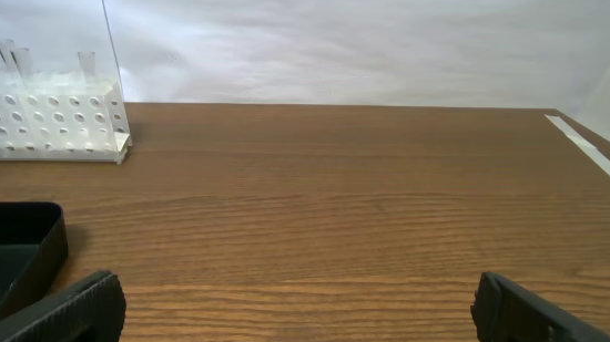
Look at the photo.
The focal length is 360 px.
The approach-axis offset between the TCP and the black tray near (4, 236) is 6 in.
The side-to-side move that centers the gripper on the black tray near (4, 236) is 11 in left.
